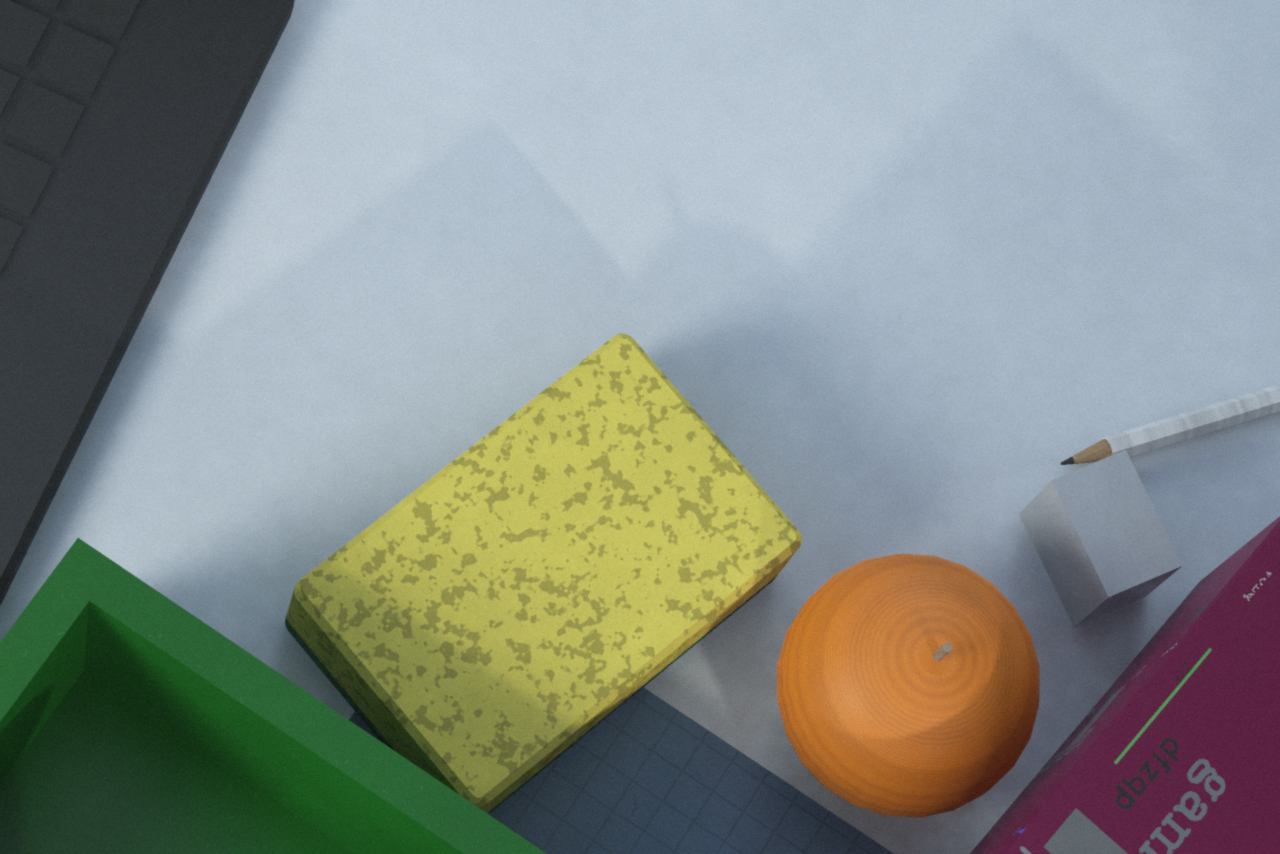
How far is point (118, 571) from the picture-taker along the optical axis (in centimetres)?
85.3

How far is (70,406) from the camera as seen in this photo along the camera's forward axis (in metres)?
0.928

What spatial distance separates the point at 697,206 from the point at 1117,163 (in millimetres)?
123

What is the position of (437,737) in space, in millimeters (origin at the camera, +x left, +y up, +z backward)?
(51, -78, -894)

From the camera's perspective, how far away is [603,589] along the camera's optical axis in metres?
0.913

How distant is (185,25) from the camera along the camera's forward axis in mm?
965

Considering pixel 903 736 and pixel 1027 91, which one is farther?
pixel 1027 91

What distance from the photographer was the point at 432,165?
38.50 inches

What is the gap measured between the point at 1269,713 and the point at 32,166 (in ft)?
1.153

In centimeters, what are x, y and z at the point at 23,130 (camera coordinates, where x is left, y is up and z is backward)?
(16.4, 7.9, -94.8)

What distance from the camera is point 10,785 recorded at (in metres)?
0.905

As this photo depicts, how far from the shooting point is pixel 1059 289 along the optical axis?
99.8cm

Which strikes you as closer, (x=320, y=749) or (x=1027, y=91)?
(x=320, y=749)

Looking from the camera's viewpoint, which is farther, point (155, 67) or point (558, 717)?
point (155, 67)

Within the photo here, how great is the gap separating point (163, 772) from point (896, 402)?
0.737 feet

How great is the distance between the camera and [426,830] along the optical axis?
84.8 centimetres

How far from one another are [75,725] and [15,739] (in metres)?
0.035
